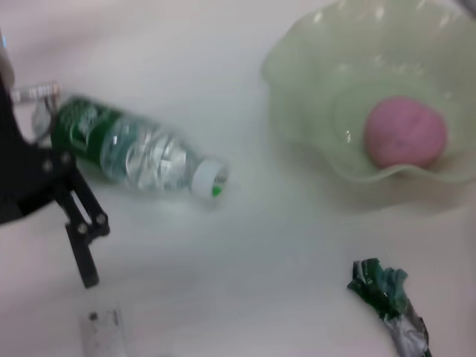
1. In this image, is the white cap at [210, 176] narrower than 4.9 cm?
Yes.
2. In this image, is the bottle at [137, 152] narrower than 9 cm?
Yes.
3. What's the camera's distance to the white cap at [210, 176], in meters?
0.351 m.
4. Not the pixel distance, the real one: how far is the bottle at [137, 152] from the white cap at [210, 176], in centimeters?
6.3 cm.
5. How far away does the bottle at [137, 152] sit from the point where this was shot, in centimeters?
36.1 cm.
